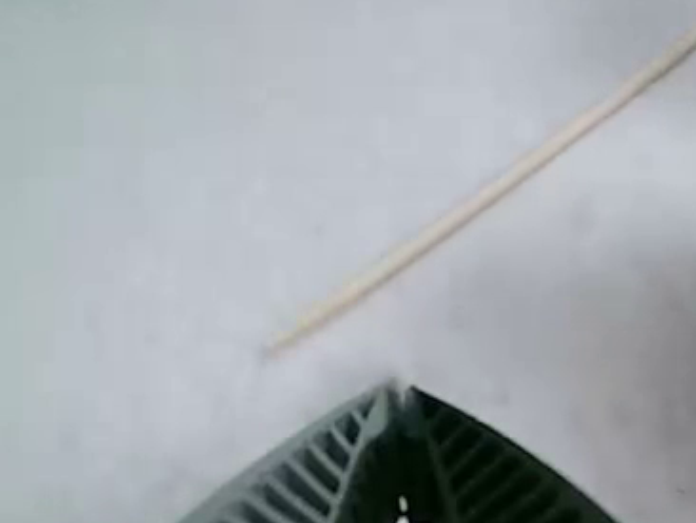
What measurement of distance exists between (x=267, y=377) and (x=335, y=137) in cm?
9.5

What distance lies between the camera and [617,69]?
287 millimetres

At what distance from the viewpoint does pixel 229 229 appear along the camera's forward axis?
29.4 centimetres

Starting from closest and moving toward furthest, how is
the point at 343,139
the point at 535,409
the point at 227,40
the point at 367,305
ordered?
the point at 535,409 → the point at 367,305 → the point at 343,139 → the point at 227,40

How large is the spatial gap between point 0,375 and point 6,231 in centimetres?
6.2

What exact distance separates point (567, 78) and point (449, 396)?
0.412 ft

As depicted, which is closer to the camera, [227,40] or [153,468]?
[153,468]

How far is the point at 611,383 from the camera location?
22.3 cm

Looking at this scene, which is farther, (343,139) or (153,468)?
(343,139)

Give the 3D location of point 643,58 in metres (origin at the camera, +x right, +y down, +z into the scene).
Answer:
(0.102, -0.071, 0.287)

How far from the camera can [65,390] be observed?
10.79 inches

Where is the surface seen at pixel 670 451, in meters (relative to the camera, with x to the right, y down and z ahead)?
(0.080, 0.048, 0.208)

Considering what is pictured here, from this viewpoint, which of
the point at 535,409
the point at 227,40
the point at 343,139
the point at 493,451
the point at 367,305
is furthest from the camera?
the point at 227,40

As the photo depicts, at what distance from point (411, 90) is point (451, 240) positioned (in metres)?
0.072

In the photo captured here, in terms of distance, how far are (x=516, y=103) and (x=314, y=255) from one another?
0.287 feet

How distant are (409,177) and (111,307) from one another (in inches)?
4.14

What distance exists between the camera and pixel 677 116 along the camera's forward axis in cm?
26.8

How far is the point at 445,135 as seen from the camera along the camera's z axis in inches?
11.47

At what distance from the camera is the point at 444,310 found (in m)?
0.251

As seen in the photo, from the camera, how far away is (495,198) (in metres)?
0.269

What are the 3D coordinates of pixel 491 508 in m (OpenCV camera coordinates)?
(0.017, 0.030, 0.104)

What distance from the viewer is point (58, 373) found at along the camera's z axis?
10.98 inches

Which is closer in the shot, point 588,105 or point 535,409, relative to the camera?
point 535,409
